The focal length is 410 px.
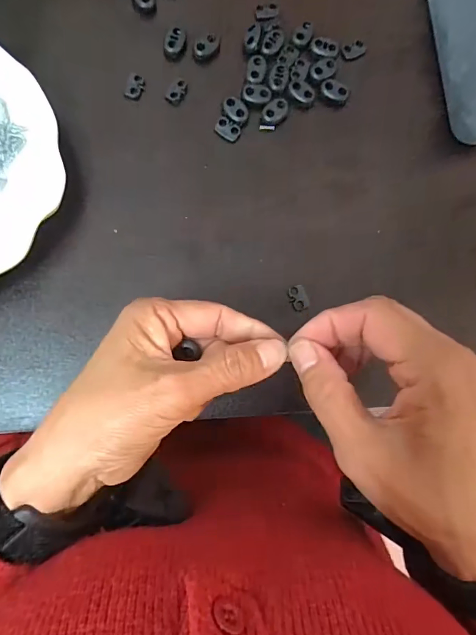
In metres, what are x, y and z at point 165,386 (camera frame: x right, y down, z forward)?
(-0.031, 0.030, 0.179)

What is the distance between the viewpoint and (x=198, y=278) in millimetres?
289

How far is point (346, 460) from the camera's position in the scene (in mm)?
181

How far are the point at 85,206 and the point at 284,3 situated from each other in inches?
8.19

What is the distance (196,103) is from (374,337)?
8.59 inches

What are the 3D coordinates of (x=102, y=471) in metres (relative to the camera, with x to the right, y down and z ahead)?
(-0.061, 0.069, 0.186)

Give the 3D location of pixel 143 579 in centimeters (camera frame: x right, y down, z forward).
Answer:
(-3.4, 9.5, 15.1)

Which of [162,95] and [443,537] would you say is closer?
[443,537]

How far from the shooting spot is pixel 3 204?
27.0cm

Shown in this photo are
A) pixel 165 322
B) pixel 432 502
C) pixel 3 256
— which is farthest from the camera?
pixel 3 256

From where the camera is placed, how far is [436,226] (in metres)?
0.305

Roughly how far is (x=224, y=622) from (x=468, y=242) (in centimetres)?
28.8

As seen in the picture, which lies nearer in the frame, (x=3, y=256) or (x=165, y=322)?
(x=165, y=322)

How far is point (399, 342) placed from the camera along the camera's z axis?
0.566 feet

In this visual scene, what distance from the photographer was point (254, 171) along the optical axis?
293 millimetres

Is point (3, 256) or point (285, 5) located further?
point (285, 5)

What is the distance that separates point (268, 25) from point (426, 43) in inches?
4.75

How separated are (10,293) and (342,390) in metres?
0.223

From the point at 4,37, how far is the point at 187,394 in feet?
1.002

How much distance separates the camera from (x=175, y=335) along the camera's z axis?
20.8cm

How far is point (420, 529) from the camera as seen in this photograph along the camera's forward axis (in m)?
0.175

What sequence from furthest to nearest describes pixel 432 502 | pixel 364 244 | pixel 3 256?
1. pixel 364 244
2. pixel 3 256
3. pixel 432 502

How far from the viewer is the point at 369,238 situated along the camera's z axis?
293mm
